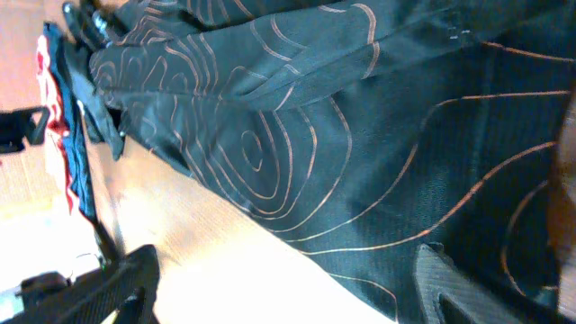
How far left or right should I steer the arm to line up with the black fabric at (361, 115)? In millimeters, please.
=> Right 30 mm.
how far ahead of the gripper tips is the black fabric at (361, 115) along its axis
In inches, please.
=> Around 1.6 in.
